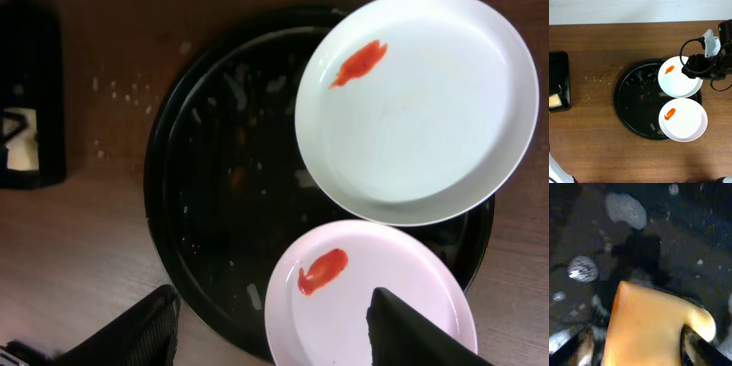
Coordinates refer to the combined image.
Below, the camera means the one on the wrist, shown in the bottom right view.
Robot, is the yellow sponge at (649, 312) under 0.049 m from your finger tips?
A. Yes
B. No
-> A
